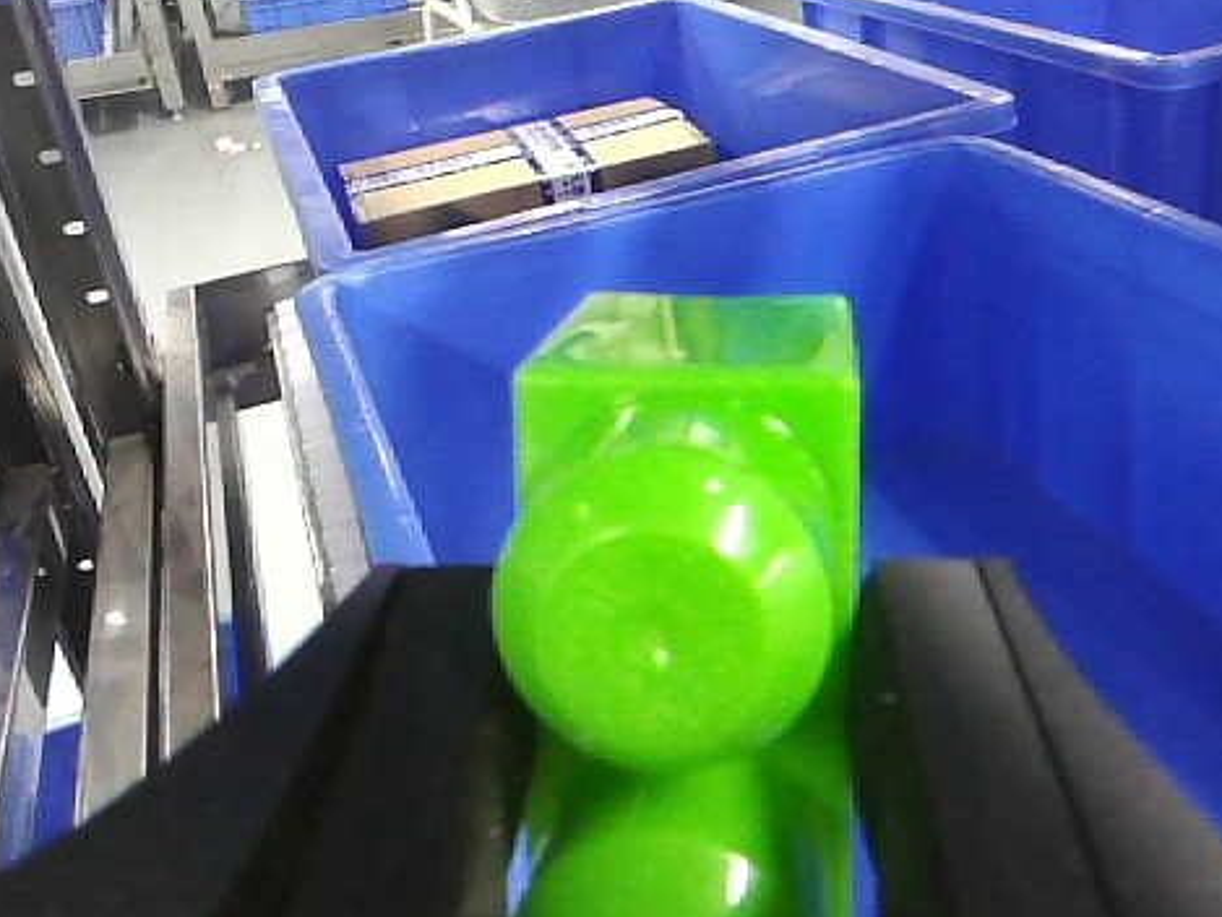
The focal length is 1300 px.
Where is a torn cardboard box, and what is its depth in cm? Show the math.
Location: (428, 188)
Opposite edges: (352, 208), (691, 123)
Size in pixels = √((691 - 352)² + (208 - 123)²) = 349 px
Real size ≈ 25.6 cm
Distance = focal length · real size / size in pixels = 1300 · 25.6 / 349 = 95.4 cm
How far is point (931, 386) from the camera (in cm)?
65.8
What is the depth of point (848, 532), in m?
0.10
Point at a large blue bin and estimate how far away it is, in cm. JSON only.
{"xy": [1124, 24], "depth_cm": 117.4}
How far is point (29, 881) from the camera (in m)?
0.07
